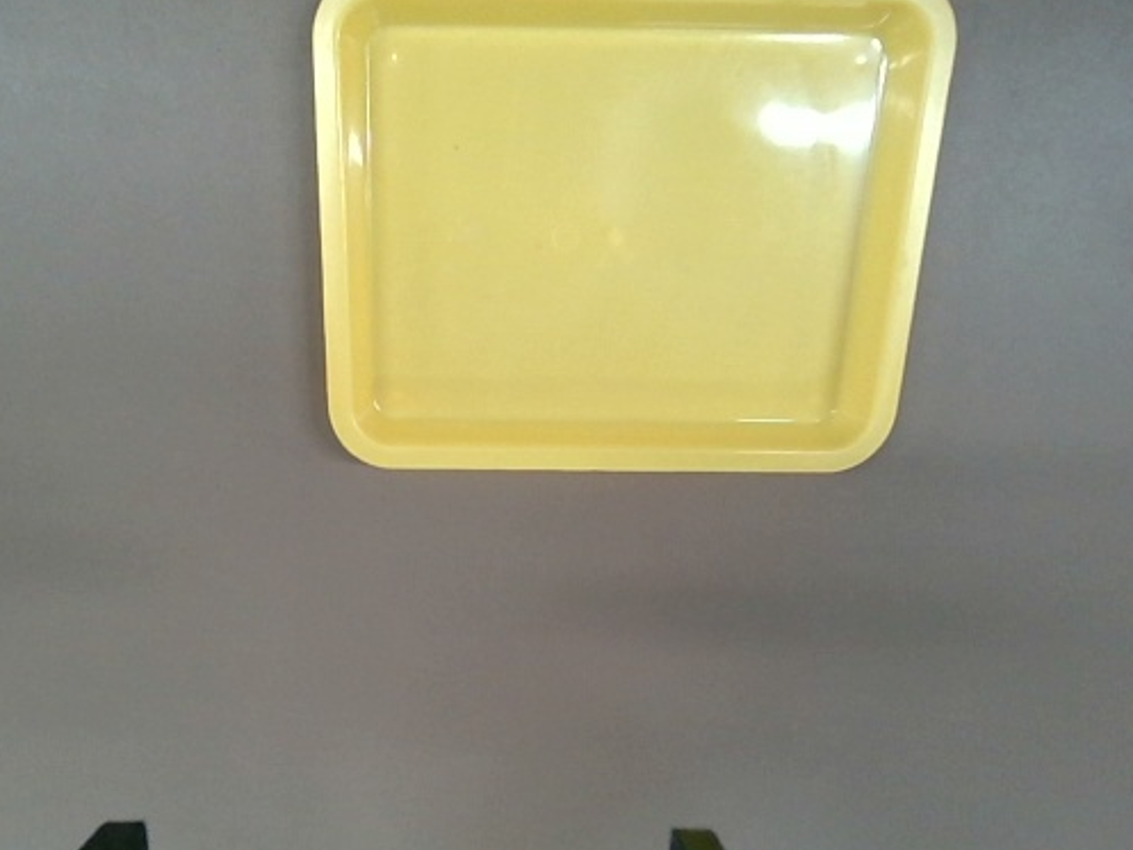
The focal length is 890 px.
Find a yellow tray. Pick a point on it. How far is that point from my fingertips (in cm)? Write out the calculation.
Where the fingertips would meet: pixel (417, 844), depth ≈ 16.4 cm
Yellow tray: pixel (630, 199), depth ≈ 50.4 cm
Ahead = object depth - fingertip depth = 50.4 - 16.4 = 34.0 cm
Right of the fingertips ≈ 9.9 cm
Down from the fingertips ≈ -24.5 cm
Total distance = √(ahead² + right² + down²) = √(34.0² + 9.9² + (-24.5)²) = 43.1 cm
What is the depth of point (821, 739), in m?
0.616
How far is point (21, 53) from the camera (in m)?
0.478
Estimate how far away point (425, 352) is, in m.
0.531
